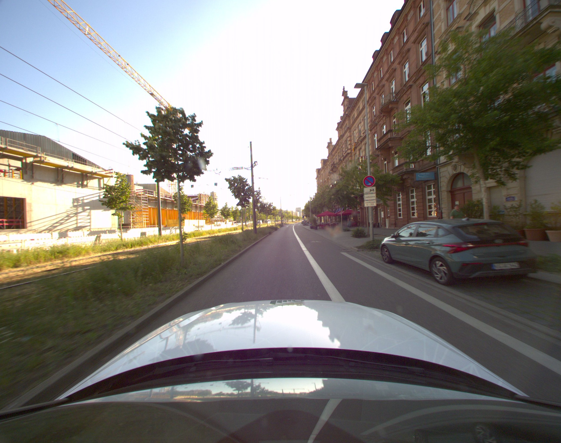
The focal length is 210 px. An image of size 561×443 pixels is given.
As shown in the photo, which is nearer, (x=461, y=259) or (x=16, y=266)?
(x=461, y=259)

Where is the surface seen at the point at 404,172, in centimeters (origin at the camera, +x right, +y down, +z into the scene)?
(999, -389, 1749)

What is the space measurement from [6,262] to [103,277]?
8.36 meters

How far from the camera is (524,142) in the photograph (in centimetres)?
566

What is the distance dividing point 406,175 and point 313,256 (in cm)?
1320

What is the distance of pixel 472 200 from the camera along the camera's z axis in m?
12.9

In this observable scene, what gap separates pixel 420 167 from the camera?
17331 millimetres

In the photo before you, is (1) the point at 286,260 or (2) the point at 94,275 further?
(1) the point at 286,260

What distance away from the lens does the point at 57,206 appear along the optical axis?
91.6 feet

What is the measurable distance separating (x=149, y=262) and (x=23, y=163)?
40.1 metres

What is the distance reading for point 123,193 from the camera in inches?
655

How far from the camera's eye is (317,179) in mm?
74391

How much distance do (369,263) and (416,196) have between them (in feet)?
46.0

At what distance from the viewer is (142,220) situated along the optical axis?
37.5m

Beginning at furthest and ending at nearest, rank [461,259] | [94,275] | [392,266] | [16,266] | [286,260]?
[16,266] > [286,260] > [392,266] > [94,275] > [461,259]

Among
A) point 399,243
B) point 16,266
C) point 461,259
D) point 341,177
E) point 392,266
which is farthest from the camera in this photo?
point 341,177

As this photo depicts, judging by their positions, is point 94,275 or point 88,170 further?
point 88,170

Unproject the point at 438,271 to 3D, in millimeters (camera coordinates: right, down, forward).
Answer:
(3616, 1180, 4932)

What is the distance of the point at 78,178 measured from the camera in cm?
3046

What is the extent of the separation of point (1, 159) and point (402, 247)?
147 feet

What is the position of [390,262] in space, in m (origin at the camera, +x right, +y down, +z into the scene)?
(3.70, 1.46, 7.30)

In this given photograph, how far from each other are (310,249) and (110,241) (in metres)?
15.7

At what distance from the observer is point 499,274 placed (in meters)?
4.98
